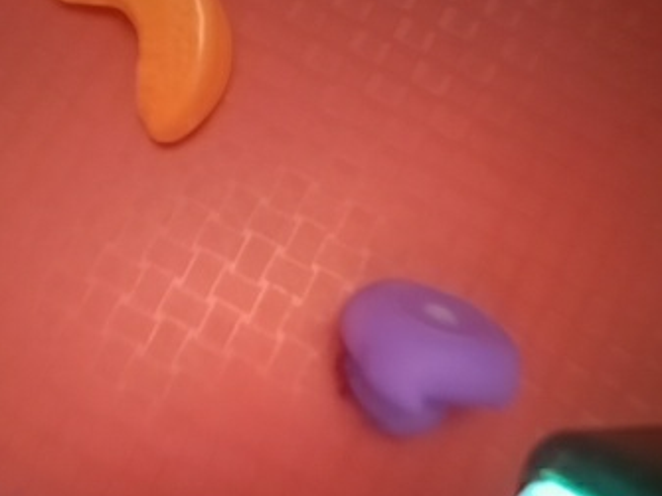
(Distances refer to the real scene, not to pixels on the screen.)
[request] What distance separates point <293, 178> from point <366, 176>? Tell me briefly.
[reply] My estimate is 17 mm.
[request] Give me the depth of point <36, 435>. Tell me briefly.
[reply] The camera is 129 mm from point <36, 435>.
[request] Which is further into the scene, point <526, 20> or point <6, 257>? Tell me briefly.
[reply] Point <526, 20>, it's more distant.
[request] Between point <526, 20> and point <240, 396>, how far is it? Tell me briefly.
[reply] Approximately 113 mm.
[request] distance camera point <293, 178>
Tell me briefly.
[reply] About 148 mm from the camera.
